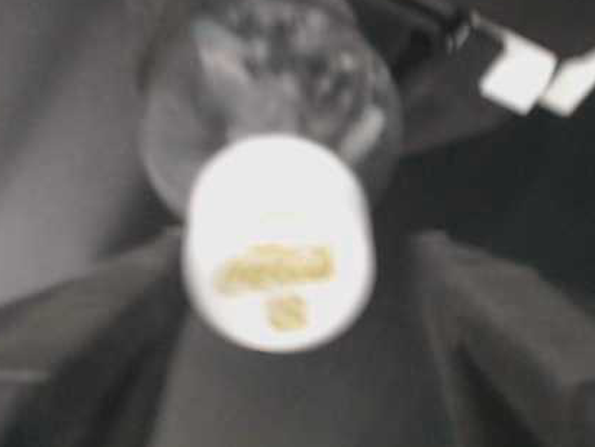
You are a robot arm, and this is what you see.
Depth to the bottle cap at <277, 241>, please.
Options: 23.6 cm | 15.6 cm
15.6 cm
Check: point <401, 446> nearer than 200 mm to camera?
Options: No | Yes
No
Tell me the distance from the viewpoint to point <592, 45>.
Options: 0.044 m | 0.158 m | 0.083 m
0.158 m
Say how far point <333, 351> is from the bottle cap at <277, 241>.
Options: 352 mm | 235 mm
235 mm
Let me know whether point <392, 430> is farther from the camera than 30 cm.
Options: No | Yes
Yes
